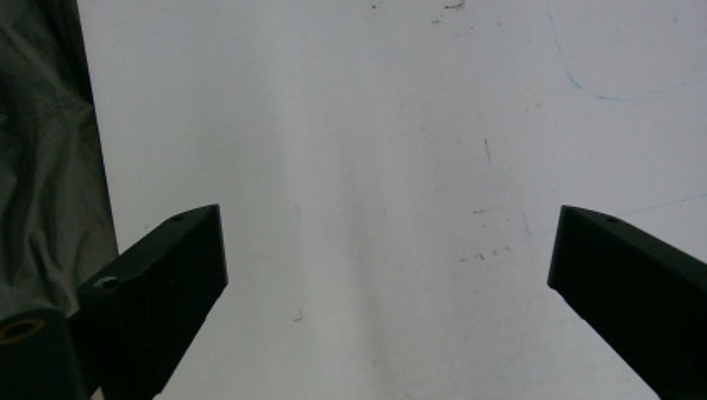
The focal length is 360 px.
From the camera, how far is the surface at (247,127)?
Options: 391 mm | 134 mm | 229 mm
229 mm
Estimate how far from the lens the surface at (621,230) is.
Options: 117 mm | 171 mm | 79 mm
79 mm
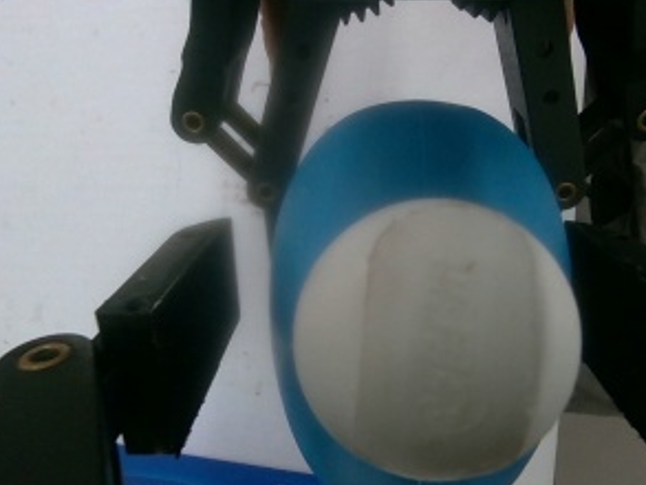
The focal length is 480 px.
From the camera, how far is the surface at (278,62)?
Options: 82 mm | 38 mm | 18 mm
82 mm
Estimate how far from the lens the surface at (605,173) is.
Options: 284 mm | 781 mm | 471 mm | 1294 mm
471 mm
